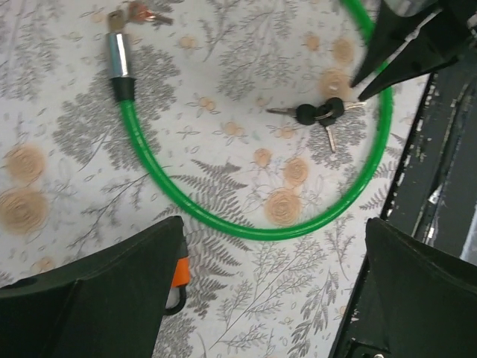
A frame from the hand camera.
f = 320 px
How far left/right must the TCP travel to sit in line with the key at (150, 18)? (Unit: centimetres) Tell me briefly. Close to 12.1cm to the left.
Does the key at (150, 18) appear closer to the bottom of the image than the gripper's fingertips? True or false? False.
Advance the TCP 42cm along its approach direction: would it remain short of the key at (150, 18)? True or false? False.
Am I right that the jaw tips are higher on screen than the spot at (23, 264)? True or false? True.
